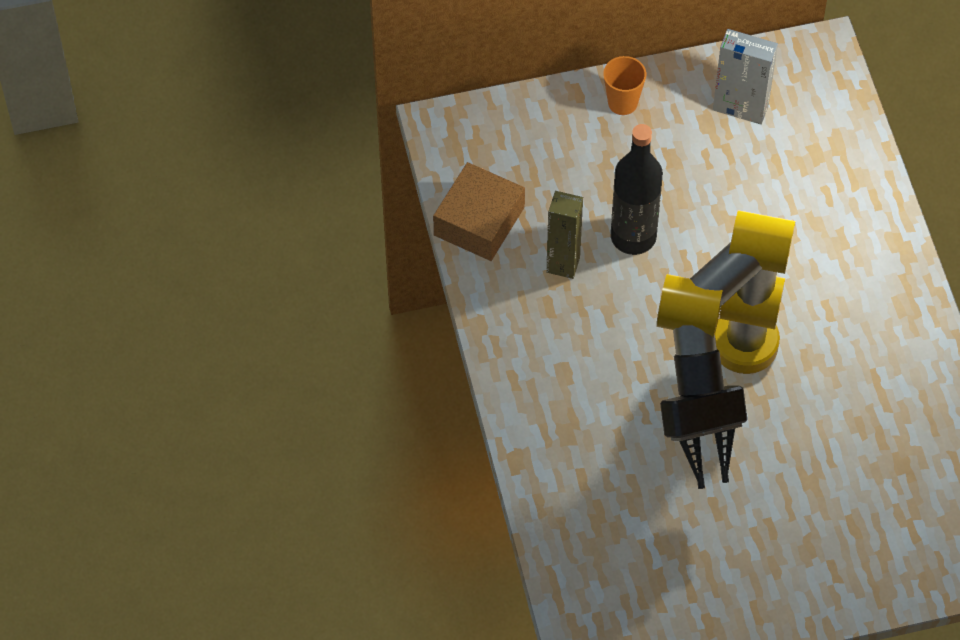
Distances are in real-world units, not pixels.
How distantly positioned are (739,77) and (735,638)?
955 mm

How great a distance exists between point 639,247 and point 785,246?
416mm

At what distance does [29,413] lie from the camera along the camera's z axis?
5.463 meters

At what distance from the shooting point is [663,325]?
4233 millimetres

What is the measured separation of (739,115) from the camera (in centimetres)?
470.9

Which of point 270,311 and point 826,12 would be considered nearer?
point 270,311

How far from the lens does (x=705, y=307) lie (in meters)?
4.202

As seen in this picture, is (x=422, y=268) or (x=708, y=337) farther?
(x=422, y=268)

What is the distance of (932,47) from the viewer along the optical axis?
19.326 feet

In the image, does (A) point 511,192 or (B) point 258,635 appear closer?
(A) point 511,192

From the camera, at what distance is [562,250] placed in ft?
14.742

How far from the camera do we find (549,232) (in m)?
4.458

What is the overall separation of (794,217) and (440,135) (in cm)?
60.4

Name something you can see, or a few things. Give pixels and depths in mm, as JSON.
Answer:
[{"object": "bottle", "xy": [636, 196], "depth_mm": 4431}, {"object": "box", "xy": [479, 211], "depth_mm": 4552}]

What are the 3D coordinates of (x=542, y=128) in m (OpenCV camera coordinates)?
(0.104, -0.320, 4.708)

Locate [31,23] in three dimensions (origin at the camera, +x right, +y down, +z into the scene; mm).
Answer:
(-873, -577, 5483)

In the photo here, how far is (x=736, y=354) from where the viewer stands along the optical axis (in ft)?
14.598

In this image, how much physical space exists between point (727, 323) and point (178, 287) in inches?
59.20
